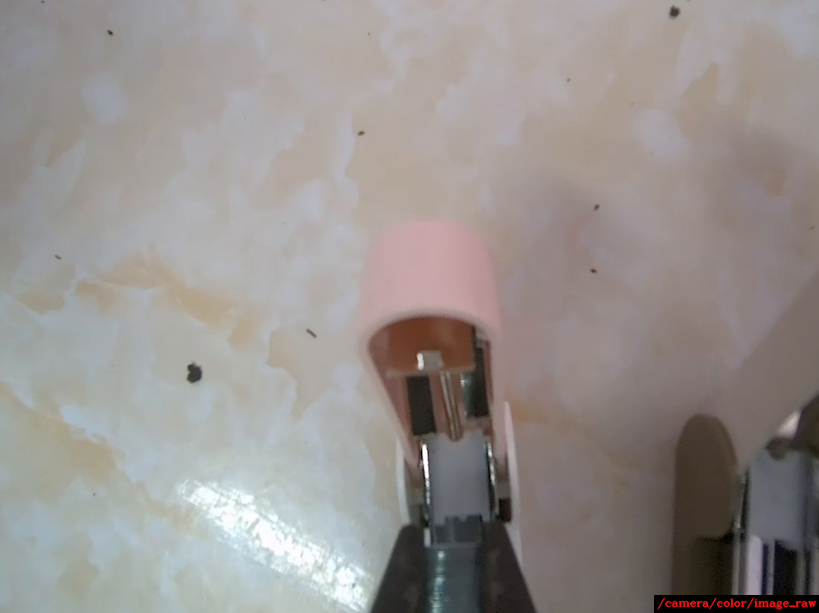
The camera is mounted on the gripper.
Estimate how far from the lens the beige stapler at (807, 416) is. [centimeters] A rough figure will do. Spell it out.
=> nine centimetres
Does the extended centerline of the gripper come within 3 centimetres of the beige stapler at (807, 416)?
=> nope
